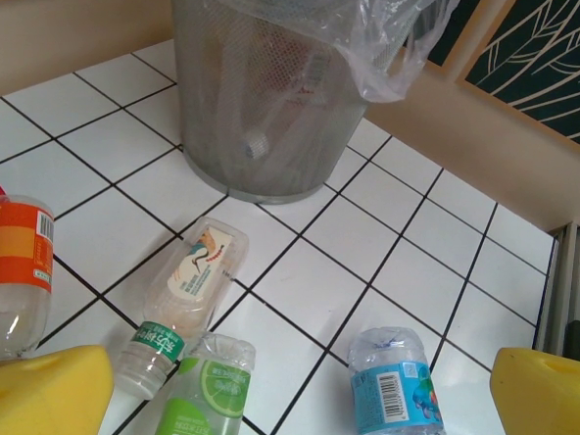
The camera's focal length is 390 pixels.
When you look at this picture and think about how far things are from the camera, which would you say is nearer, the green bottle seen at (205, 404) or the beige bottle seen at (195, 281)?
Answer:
green bottle
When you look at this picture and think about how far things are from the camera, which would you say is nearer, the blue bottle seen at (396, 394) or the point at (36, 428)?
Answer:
point at (36, 428)
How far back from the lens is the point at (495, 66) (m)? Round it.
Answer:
0.57
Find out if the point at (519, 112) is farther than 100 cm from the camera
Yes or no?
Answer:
No
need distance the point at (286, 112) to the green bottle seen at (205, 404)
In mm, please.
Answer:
257
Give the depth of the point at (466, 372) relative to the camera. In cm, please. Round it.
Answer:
41
